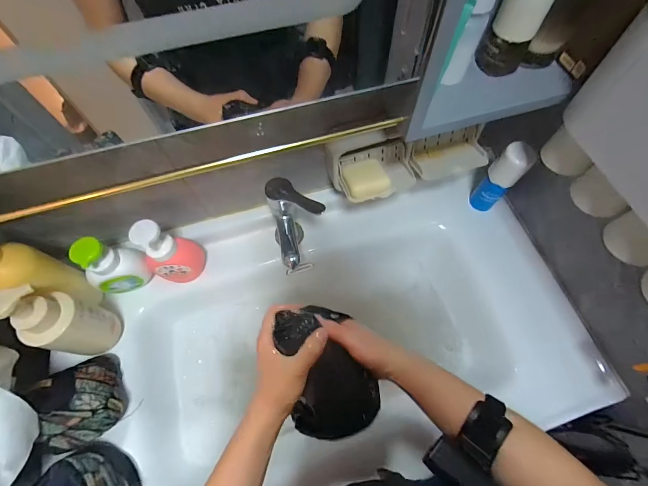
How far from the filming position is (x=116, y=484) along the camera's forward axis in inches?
17.14

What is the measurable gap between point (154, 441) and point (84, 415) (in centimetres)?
13.5

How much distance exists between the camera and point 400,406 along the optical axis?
1.602ft

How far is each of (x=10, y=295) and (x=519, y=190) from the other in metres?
0.83

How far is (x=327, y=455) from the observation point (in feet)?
1.57

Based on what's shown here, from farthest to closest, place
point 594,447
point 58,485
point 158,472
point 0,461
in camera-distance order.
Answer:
point 594,447 > point 158,472 > point 58,485 > point 0,461

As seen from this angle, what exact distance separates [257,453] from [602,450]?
2.140ft

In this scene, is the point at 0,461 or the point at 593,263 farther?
the point at 593,263

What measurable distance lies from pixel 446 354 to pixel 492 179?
0.35 metres

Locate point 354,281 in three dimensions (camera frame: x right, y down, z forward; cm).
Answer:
(6.6, 8.2, 68.3)

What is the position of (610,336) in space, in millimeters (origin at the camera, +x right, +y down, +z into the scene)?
(478, 156, 528)

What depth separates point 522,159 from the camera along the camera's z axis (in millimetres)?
513

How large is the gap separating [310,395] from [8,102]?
0.84 metres

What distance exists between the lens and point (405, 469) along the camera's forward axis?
0.46 metres

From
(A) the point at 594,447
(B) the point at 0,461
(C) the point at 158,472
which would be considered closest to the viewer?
(B) the point at 0,461

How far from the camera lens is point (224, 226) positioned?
63.7 centimetres

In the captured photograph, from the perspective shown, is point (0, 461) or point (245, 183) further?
point (245, 183)

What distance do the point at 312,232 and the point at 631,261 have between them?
48.8cm

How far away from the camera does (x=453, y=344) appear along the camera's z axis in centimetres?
62.8

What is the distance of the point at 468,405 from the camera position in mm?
338

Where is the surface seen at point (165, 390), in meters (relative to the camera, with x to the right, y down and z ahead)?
(-0.284, 0.265, 0.569)

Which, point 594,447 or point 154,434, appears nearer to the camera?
point 154,434

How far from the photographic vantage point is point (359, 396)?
40.0 cm
